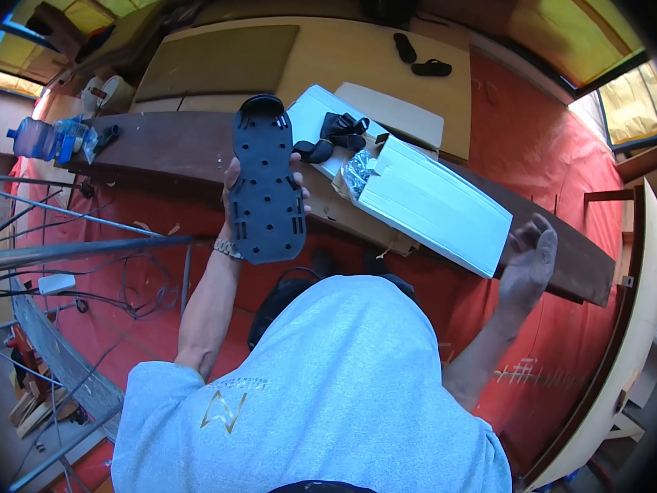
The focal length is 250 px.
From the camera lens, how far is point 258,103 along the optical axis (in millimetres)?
383

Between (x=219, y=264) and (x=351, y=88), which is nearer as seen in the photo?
(x=219, y=264)

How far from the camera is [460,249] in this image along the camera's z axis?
1.435 feet

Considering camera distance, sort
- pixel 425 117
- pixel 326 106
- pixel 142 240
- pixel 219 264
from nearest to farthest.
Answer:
pixel 219 264, pixel 326 106, pixel 425 117, pixel 142 240

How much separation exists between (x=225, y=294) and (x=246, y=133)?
28.7 cm

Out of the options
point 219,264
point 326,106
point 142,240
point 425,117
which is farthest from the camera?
point 142,240

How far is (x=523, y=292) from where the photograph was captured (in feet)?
0.900

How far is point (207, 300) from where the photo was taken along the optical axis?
0.397 meters

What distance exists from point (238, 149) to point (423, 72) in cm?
133.2

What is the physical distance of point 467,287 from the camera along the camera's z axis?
1.408m

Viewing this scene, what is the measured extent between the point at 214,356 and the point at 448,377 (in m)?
0.436

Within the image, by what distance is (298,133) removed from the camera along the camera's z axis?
0.470m

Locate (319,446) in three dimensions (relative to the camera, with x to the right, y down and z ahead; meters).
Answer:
(-0.005, 0.164, 0.159)

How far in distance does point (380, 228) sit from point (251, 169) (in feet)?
0.897

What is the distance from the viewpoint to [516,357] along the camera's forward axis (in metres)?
1.411

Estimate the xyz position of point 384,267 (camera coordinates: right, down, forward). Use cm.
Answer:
(32.3, 12.1, 142.8)

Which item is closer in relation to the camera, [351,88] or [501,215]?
[501,215]

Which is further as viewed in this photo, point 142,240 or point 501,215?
point 142,240

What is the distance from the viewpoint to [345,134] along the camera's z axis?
1.457 ft

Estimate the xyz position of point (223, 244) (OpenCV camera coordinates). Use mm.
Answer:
(-188, -3, 426)

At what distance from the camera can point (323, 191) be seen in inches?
19.97

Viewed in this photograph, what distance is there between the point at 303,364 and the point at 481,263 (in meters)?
0.392

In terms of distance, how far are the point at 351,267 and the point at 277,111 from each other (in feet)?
3.728
